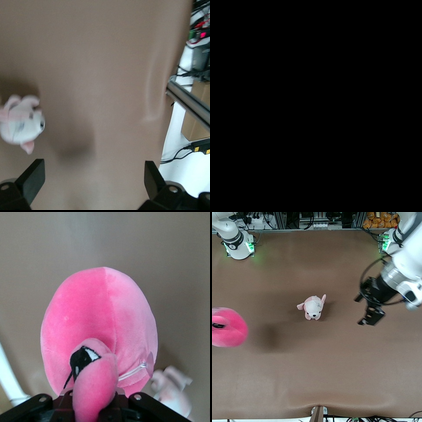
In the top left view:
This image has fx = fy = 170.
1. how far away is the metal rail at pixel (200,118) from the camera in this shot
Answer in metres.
About 0.493 metres from the camera.
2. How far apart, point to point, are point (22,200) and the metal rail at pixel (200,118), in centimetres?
Close to 51.7 centimetres.
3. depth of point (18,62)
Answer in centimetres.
Around 48.3 centimetres.
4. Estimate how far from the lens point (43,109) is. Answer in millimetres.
Maybe 577 millimetres.
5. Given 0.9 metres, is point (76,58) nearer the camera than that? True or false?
True
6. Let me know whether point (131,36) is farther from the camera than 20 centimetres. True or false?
True
